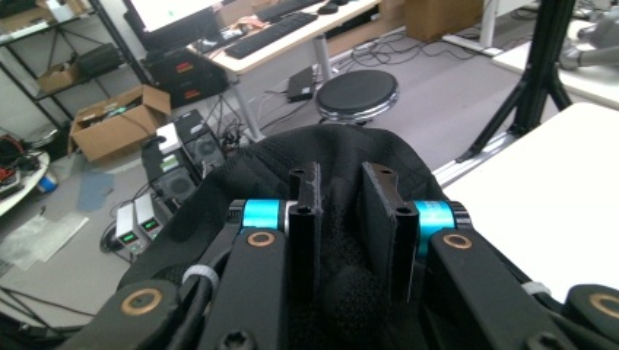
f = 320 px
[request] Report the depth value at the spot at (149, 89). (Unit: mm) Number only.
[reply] 2316
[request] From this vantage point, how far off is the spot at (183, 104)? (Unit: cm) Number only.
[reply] 256.8
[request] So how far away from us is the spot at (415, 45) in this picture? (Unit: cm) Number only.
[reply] 242.4
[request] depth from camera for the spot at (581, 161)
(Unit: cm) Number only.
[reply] 54.2
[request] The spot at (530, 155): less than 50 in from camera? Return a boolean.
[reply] True
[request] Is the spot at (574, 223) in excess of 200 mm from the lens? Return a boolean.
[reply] True
